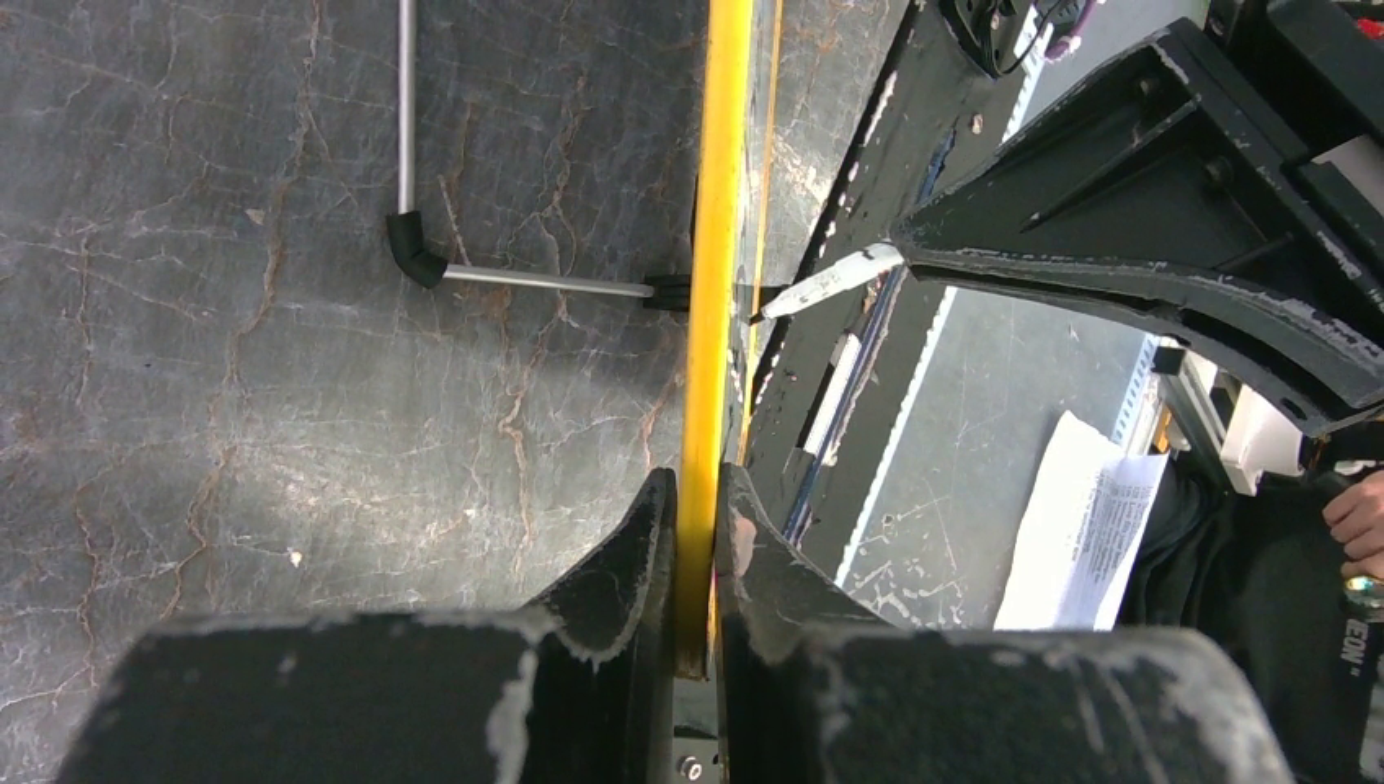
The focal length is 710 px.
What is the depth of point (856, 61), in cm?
35.3
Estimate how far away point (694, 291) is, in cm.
10.0
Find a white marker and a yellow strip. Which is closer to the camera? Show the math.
White marker: at (877, 260), depth: about 22.1 cm
Yellow strip: at (704, 384), depth: about 10.1 cm
Depths: 10.1 < 22.1
Closer to the camera: yellow strip
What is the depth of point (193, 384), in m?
0.199
